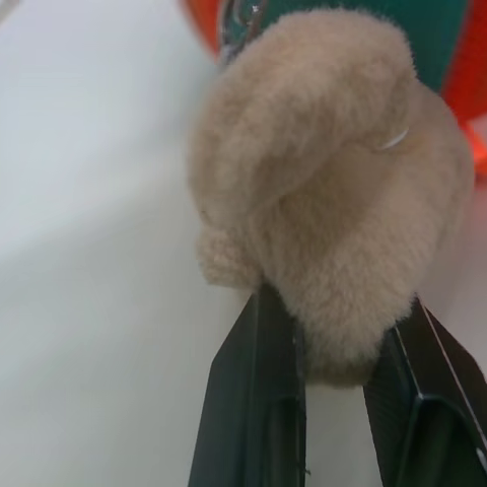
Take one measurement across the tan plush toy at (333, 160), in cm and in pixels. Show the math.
Physical size ~ 5.1 cm
Opposite edges: (257, 288), (406, 39)
Apparent size = sqrt((406 - 257)**2 + (288 - 39)**2) = 290 px
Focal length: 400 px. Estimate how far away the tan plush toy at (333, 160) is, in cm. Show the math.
Distance from the camera = focal length * physical size / apparent size = 400 * 5.1 / 290 = 7.0 cm
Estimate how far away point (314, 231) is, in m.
0.067
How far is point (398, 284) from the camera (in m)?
0.066
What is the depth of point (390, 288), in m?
0.065
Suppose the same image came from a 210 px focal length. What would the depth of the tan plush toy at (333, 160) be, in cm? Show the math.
Distance from the camera = focal length * physical size / apparent size = 210 * 5.1 / 290 = 3.7 cm
